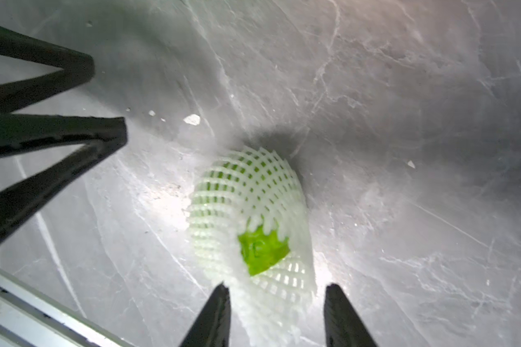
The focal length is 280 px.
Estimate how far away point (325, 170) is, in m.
0.22
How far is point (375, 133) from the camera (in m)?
0.21
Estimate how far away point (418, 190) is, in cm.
21.2
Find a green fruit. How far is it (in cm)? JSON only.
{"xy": [263, 249], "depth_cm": 16.4}
